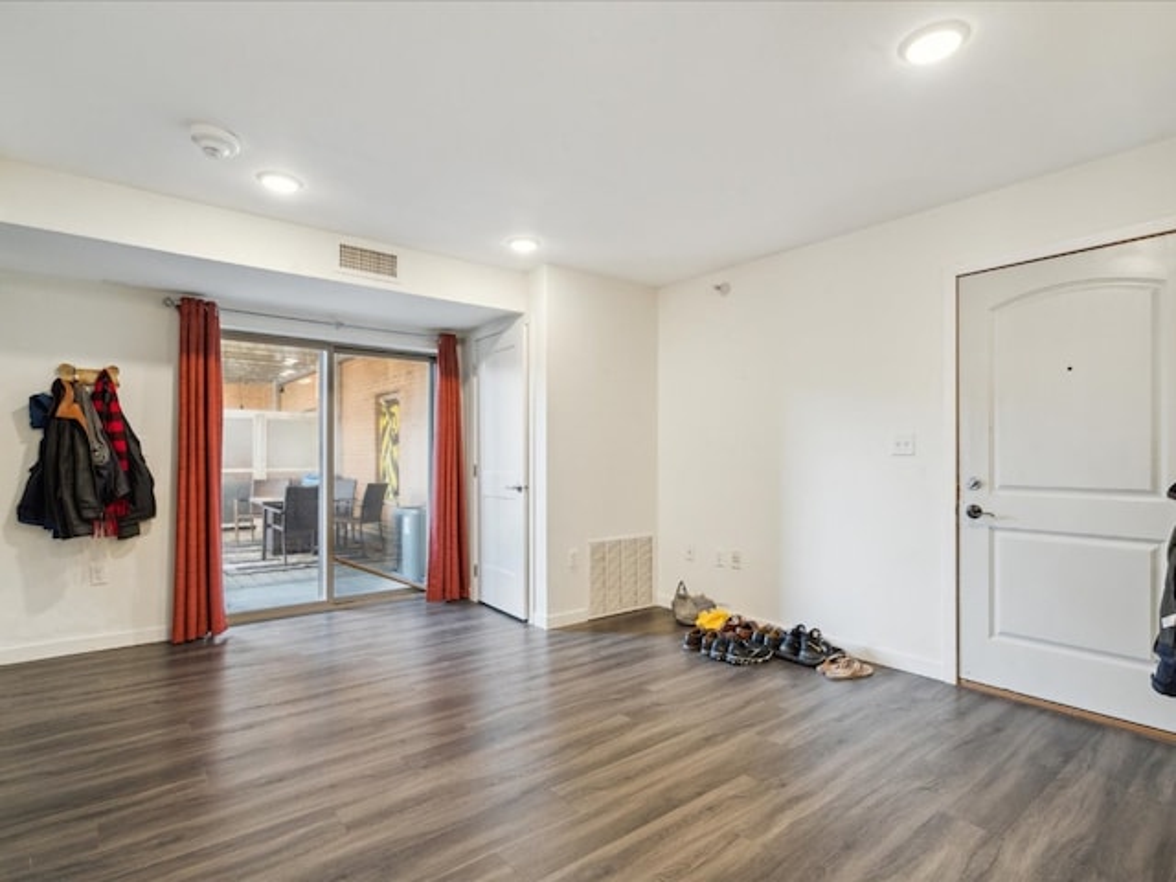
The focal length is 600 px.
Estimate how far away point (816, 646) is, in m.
3.516
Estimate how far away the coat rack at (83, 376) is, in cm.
371.5
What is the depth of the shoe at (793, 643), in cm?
360.0
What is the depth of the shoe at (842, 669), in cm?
335.2
